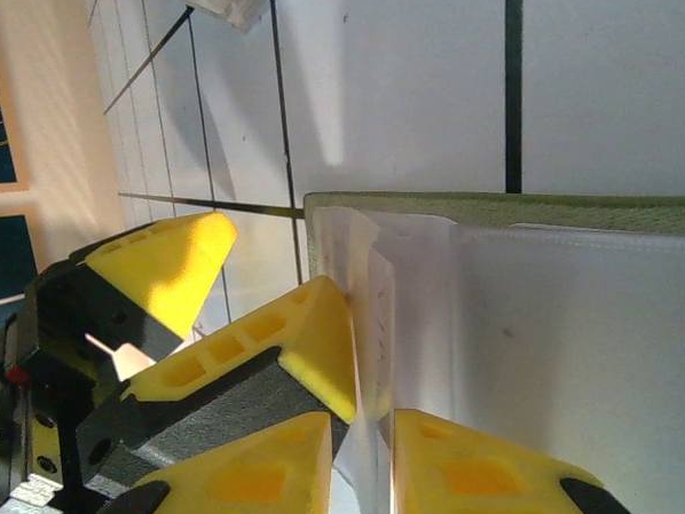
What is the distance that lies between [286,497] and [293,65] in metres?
0.14

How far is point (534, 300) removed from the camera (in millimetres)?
87

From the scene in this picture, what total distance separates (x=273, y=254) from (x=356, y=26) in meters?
0.10

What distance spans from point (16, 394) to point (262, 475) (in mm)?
116

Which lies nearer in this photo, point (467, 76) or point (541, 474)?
point (541, 474)

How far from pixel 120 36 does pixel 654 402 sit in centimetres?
46.4

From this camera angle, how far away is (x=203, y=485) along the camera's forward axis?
6.3cm

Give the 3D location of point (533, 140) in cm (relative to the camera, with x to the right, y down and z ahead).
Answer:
(3.6, -2.2, 8.5)

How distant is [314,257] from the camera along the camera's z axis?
15.9cm

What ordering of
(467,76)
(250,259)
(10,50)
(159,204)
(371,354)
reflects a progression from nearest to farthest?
1. (467,76)
2. (371,354)
3. (250,259)
4. (159,204)
5. (10,50)

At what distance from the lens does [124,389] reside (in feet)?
0.36

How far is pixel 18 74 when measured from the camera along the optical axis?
59.3 centimetres

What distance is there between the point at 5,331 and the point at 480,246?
181 millimetres

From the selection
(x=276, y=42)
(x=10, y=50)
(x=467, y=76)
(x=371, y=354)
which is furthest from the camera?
(x=10, y=50)

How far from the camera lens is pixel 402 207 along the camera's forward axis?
0.11 m

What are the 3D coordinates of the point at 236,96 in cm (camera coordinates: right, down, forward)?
(-4.7, -7.1, 20.3)

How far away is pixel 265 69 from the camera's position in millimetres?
174

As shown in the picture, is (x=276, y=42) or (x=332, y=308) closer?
(x=332, y=308)

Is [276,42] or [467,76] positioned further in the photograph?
[276,42]

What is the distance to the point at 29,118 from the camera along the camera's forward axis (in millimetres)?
604

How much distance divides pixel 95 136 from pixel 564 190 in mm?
705

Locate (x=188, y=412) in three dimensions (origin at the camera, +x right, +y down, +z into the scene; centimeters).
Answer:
(-3.3, 3.4, 9.7)

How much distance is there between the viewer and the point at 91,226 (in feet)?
2.16
